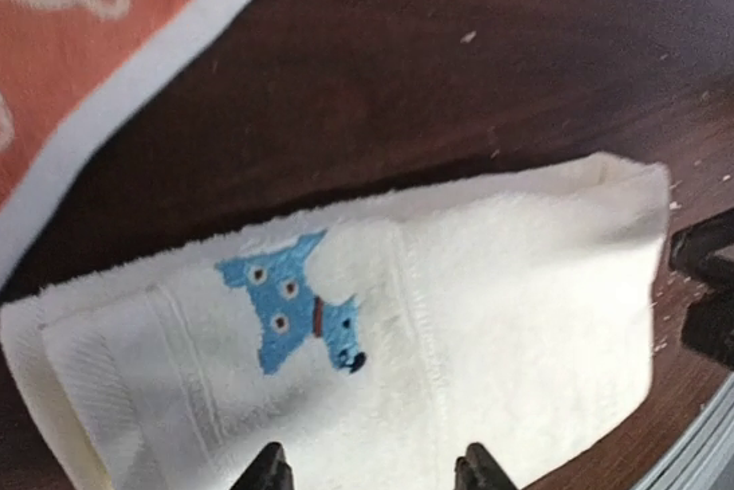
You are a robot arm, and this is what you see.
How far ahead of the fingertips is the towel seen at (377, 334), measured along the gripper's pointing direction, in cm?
4.1 cm from the fingertips.
